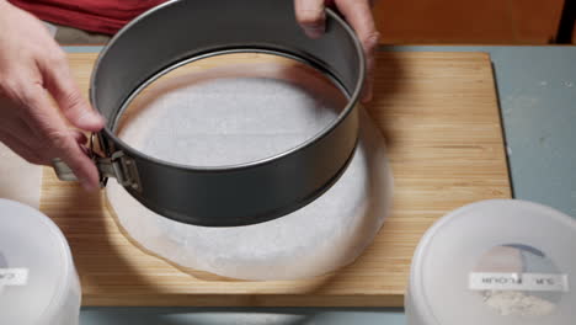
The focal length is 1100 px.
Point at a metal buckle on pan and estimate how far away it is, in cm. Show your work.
Pixel: (104, 168)
Edges: (52, 164), (137, 170)
Size in pixels = √((137 - 52)² + (170 - 164)²) = 85 px
True size ≈ 7.0 cm
Distance from the camera = focal length · true size / size in pixels = 1100 · 7.0 / 85 = 90.6 cm
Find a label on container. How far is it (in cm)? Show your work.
Pixel: (518, 282)
Edges: (469, 281), (568, 282)
Size in pixels = √((568 - 469)² + (282 - 281)²) = 99 px
True size ≈ 8.1 cm
Distance from the camera = focal length · true size / size in pixels = 1100 · 8.1 / 99 = 90.0 cm
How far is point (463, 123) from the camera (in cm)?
108.6
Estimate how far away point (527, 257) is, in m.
0.925
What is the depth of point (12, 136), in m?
0.952
